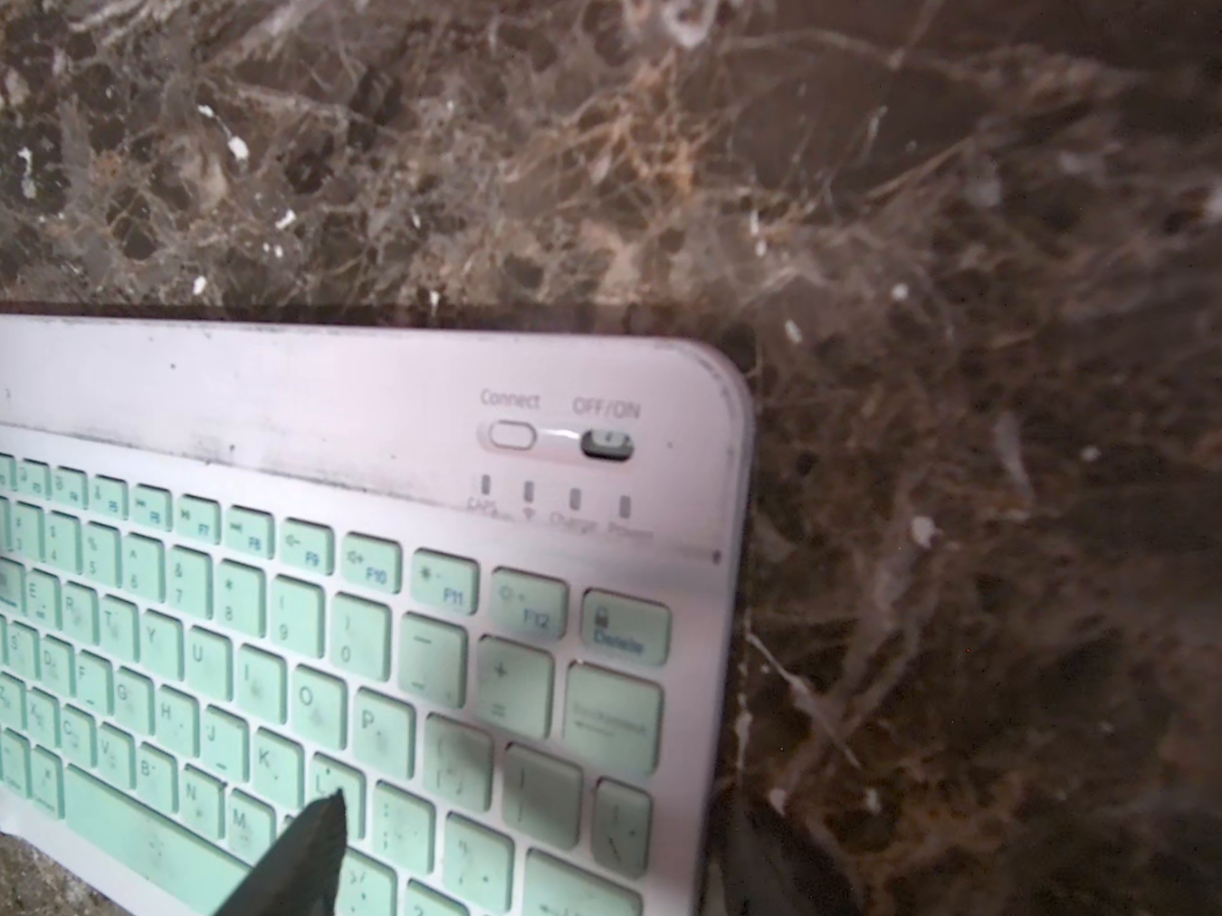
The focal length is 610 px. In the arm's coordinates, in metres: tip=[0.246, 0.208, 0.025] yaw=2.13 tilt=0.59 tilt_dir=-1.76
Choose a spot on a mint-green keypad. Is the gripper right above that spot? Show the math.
Mint-green keypad: at (359, 650)
Where the gripper would land: (545, 809)
Offset right in the image ≈ -0.039 m
Offset up in the image ≈ 0.019 m
Image right, in the arm's axes = (cos(yaw), sin(yaw)) = (cos(2.13), sin(2.13)) = (-0.531, 0.848)
Image up, in the arm's axes = (-sin(yaw), cos(yaw)) = (-0.848, -0.531)
Move = offset right * image right + offset up * image up = -0.039 * (-0.531, 0.848) + 0.019 * (-0.848, -0.531) = (0.005, -0.043) m
New position = tip + move = (0.246, 0.208) + (0.005, -0.043) = (0.251, 0.165) m
Length of the move = sqrt(0.005^2 + (-0.043)^2) = 0.043 m
Lined up (within 0.02 m)? 0.043 >= 0.02, so no
